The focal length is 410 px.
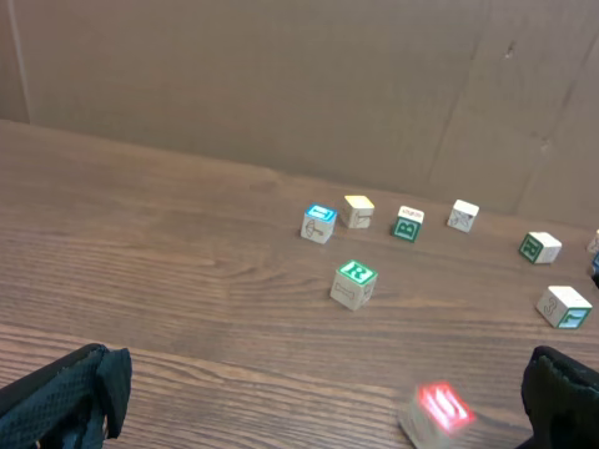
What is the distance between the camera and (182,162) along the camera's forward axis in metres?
0.589

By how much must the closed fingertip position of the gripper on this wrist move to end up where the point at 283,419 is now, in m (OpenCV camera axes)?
(-0.012, 0.095, 0.172)

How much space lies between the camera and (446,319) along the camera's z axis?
38.1cm

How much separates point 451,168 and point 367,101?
16.1cm

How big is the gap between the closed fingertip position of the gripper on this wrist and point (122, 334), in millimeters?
255

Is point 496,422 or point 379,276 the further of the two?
point 379,276

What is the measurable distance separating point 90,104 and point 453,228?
0.569 meters

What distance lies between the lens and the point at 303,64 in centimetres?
55.2

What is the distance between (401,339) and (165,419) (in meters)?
0.198

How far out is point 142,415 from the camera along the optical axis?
255 millimetres

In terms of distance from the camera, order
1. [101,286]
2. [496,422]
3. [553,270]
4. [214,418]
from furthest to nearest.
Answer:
[553,270], [101,286], [496,422], [214,418]

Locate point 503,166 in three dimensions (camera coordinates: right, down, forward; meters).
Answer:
(0.300, -0.085, 0.585)

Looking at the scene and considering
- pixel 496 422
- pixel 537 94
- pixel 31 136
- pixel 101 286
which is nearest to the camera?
pixel 496 422

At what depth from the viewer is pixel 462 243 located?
20.11 inches

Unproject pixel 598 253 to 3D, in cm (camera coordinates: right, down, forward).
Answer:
(38.9, 3.8, 51.2)

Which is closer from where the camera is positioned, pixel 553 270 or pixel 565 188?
pixel 553 270

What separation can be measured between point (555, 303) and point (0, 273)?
508 millimetres

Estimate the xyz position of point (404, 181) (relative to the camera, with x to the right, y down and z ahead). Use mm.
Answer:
(161, -66, 616)

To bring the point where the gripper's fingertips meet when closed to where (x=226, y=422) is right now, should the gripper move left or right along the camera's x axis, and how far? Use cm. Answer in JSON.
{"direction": "left", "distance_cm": 4.8}

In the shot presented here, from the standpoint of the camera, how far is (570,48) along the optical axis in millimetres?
499

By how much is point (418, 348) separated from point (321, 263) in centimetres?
13.3

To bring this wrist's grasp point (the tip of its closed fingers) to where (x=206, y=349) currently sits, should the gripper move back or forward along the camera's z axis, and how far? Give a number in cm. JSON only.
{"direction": "forward", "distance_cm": 21.2}

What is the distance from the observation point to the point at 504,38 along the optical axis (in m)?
0.502

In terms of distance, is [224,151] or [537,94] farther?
[224,151]

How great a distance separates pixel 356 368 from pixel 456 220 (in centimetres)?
30.2

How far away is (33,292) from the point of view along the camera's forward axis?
1.076 feet

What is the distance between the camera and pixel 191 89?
59.2cm
